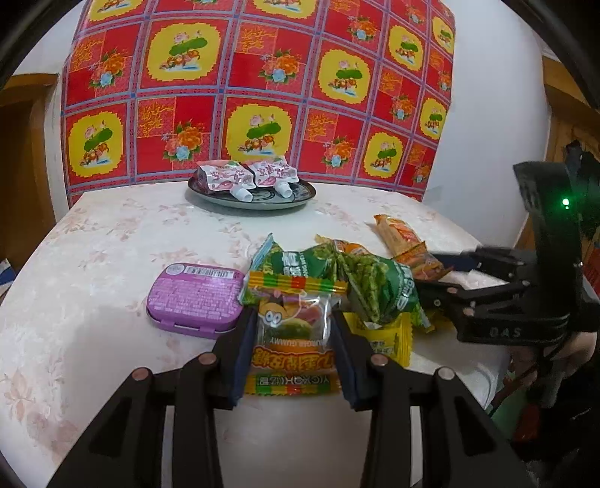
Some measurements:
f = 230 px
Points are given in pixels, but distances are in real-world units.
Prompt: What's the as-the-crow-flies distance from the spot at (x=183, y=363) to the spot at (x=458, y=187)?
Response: Measured point to point, the spot at (x=183, y=363) and the spot at (x=458, y=187) are 89.6 cm apart.

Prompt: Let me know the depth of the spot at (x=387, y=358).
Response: The z-distance from the camera to the spot at (x=387, y=358) is 7.3 cm.

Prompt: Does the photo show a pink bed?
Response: No

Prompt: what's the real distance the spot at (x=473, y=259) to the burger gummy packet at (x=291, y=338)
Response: The distance of the spot at (x=473, y=259) from the burger gummy packet at (x=291, y=338) is about 17.8 cm.

